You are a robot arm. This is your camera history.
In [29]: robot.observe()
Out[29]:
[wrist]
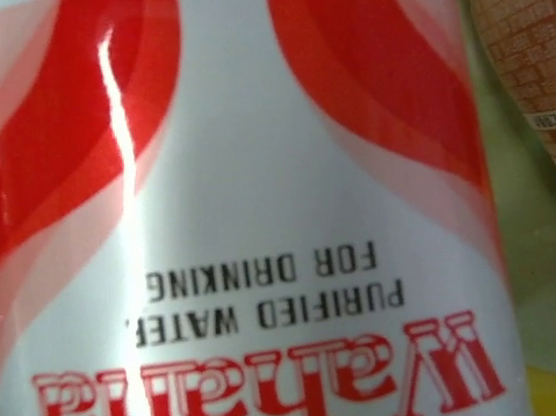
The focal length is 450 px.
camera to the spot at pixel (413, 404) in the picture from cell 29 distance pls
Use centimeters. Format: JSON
{"answer_cm": 5.0}
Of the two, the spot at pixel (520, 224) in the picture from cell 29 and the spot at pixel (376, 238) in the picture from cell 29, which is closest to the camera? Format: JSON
{"answer": "spot at pixel (376, 238) in the picture from cell 29"}
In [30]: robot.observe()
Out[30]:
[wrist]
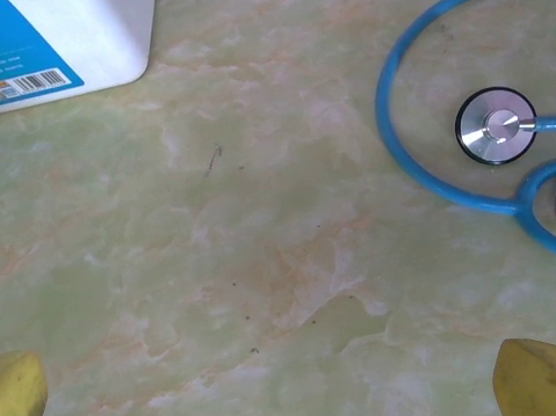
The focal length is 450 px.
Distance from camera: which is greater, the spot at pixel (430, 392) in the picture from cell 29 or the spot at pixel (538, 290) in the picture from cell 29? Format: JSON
{"answer": "spot at pixel (538, 290) in the picture from cell 29"}
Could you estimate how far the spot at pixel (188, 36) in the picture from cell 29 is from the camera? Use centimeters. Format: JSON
{"answer_cm": 5.0}
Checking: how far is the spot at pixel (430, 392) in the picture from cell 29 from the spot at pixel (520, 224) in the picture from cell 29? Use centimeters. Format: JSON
{"answer_cm": 6.1}
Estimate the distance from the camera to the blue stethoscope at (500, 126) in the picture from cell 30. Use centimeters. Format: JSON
{"answer_cm": 26.1}
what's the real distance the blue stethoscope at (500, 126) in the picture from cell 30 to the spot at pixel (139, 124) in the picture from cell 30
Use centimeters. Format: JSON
{"answer_cm": 25.4}
